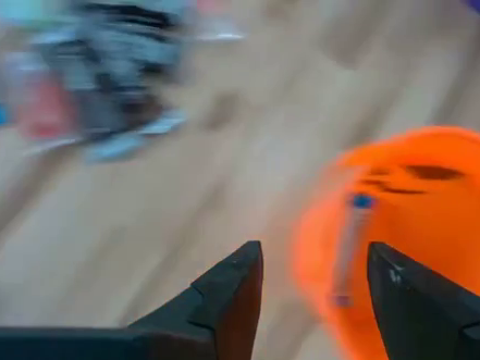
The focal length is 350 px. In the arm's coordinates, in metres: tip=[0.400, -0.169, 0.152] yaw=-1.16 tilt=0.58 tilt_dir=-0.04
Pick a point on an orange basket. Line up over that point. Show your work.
Orange basket: pixel (447, 239)
Where the gripper would land: (241, 259)
Gap right in the image ≈ 0.141 m
Gap up in the image ≈ 0.014 m
Image right, in the arm's axes = (cos(yaw), sin(yaw)) = (cos(-1.16), sin(-1.16)) = (0.399, -0.917)
Image up, in the arm's axes = (-sin(yaw), cos(yaw)) = (0.917, 0.399)
Move = gap right · image right + gap up · image up = 0.141 · (0.399, -0.917) + 0.014 · (0.917, 0.399) = (0.069, -0.124) m
Target = tip + move = (0.400, -0.169) + (0.069, -0.124) = (0.469, -0.293) m
Distance to move = √(0.069² + (-0.124)²) = 0.142 m
Lined up to begin with (within 0.02 m)? 0.142 ≥ 0.02, so no
